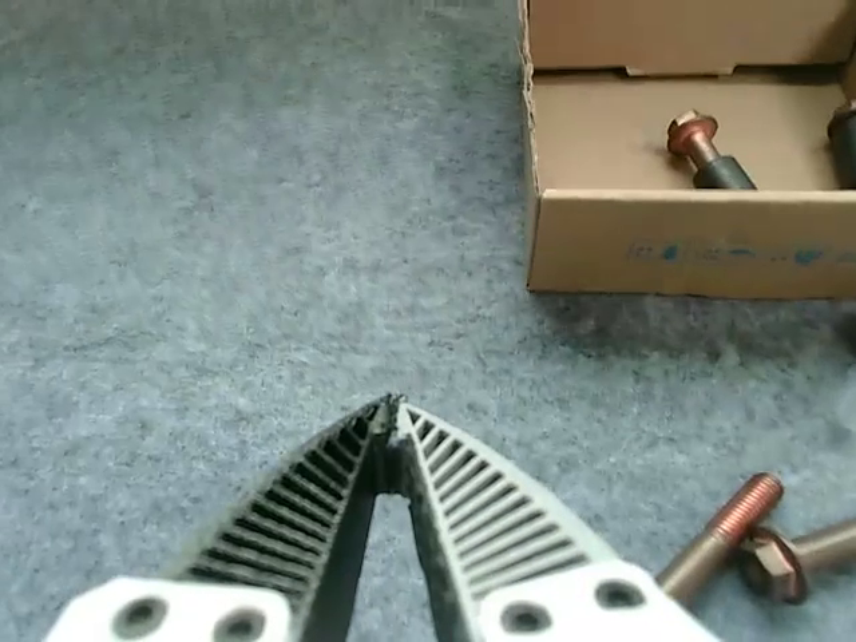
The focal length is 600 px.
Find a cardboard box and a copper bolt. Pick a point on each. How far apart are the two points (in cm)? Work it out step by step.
Cardboard box: at (619, 220), depth ≈ 19.4 cm
Copper bolt: at (690, 130), depth ≈ 25.1 cm
Gap across the image ≈ 6.6 cm
Depth gap = 25.1 - 19.4 = 5.7 cm
Total distance = √(gap across the image² + depth gap²) = √(6.6² + 5.7²) = 8.7 cm
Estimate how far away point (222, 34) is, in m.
0.346
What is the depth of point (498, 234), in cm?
25.0
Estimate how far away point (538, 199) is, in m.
0.191
